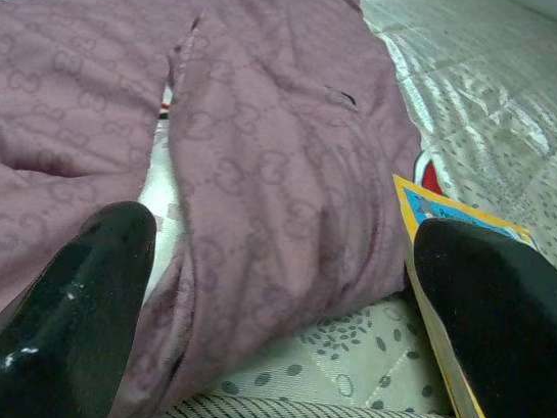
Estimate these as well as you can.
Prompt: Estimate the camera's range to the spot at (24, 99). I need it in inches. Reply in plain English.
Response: By my estimate, the spot at (24, 99) is 8.1 inches from the camera.

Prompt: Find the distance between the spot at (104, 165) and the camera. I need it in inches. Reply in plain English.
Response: The scene depth at the spot at (104, 165) is 7.4 inches.

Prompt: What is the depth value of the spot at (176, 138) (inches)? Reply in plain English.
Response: The spot at (176, 138) has a depth from the camera of 6.2 inches.

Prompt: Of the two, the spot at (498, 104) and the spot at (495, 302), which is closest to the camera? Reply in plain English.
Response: Of the spot at (498, 104) and the spot at (495, 302), the one in front from the camera's view is the spot at (495, 302).

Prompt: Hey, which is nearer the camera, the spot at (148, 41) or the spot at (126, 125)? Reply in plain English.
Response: Checking the spot at (148, 41) against the spot at (126, 125), the one with less depth is the spot at (126, 125).

